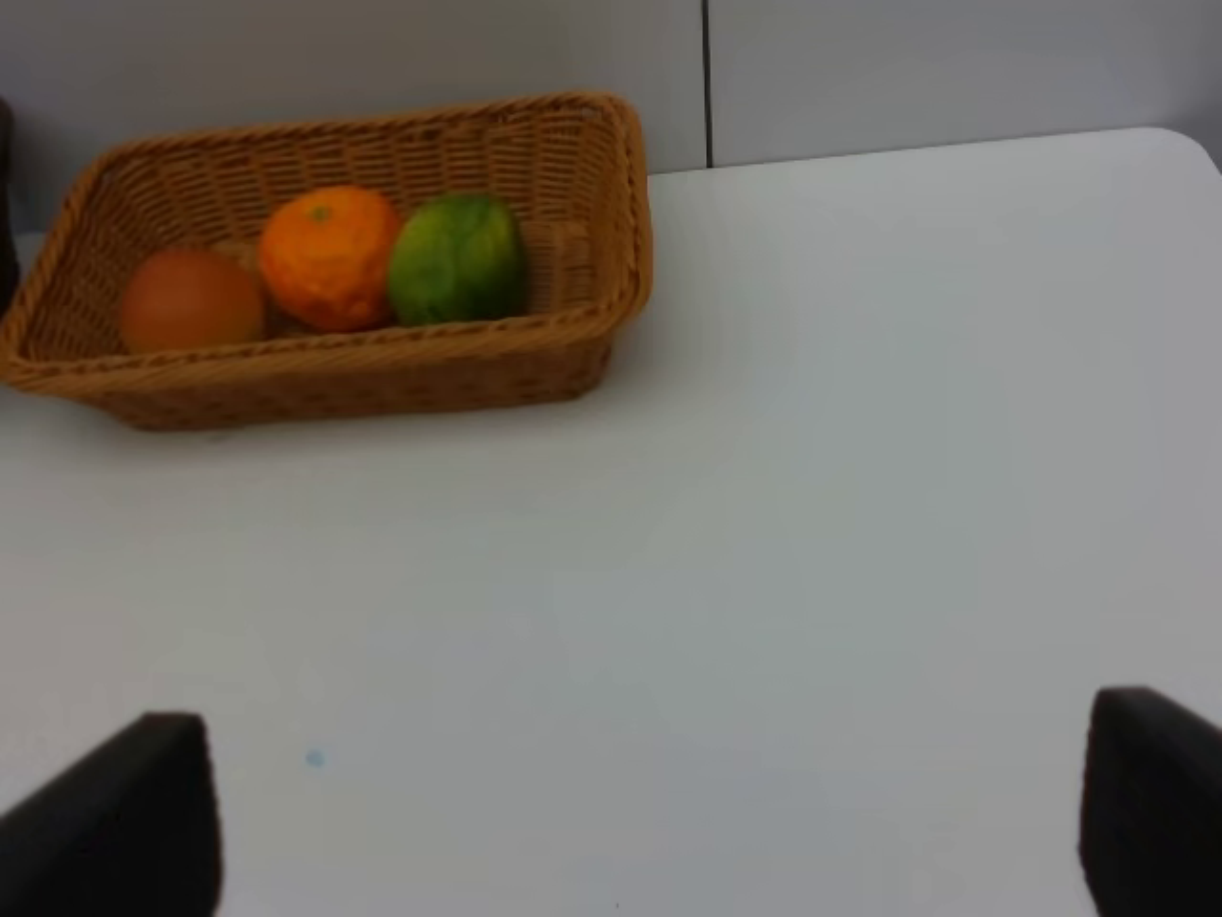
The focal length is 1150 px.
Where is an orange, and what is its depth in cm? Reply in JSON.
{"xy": [325, 247], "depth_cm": 54.1}
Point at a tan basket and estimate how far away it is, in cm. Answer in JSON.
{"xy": [562, 157], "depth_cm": 61.8}
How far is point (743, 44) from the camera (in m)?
0.609
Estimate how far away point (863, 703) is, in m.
0.419
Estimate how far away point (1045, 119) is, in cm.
64.7
